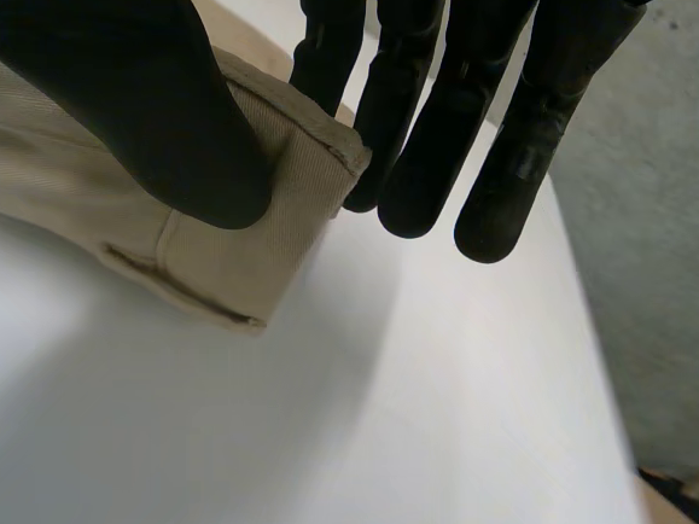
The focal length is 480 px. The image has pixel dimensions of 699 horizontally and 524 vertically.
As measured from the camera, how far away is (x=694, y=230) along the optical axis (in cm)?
67.7

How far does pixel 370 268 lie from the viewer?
0.26 meters

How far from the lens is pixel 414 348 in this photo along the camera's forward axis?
24.5 cm

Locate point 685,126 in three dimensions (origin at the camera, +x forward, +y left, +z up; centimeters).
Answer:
(60.6, -42.9, 17.4)

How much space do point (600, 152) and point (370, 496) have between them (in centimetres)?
62.1

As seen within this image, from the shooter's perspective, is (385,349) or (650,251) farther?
(650,251)

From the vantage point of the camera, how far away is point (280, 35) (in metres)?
0.46

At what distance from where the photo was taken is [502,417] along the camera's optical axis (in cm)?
25.9

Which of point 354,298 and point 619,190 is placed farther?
point 619,190

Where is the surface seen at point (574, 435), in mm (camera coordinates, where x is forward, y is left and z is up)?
(296, -138, -106)

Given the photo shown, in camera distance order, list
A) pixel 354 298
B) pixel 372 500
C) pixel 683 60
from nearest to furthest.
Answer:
pixel 372 500
pixel 354 298
pixel 683 60

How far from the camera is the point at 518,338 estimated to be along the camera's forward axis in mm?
310

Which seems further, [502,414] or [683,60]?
[683,60]

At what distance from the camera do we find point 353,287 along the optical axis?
243mm

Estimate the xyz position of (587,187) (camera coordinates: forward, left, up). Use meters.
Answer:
(0.679, -0.339, 0.106)

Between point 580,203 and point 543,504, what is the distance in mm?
549

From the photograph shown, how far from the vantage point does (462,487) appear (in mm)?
215

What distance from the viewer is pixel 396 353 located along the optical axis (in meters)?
0.23

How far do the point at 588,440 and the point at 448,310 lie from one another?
128mm

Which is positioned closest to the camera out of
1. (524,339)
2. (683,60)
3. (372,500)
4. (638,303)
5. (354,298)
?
(372,500)

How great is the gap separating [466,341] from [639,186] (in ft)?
1.75

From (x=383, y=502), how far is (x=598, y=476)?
0.18 m

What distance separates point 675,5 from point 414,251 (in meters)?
0.50
